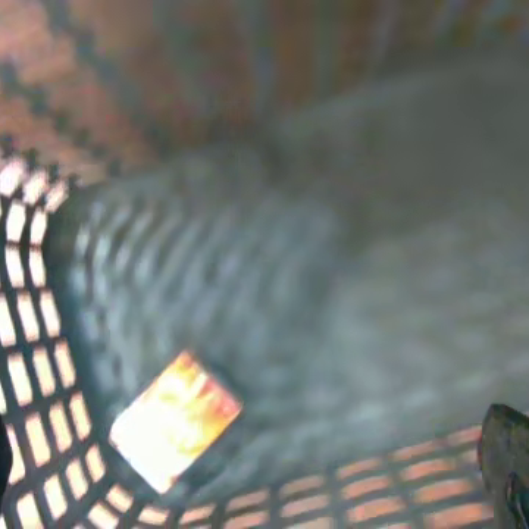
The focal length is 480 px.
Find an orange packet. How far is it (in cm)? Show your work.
Pixel: (174, 419)
Endpoints: (130, 465), (217, 379)
Span in pixels = √((217 - 130)² + (465 - 379)²) = 122 px
Actual span ≈ 7.8 cm
Distance = focal length · actual span / span in pixels = 480 · 7.8 / 122 = 30.7 cm
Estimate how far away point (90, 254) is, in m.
0.343
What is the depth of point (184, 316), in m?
0.333
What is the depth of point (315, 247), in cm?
32.6
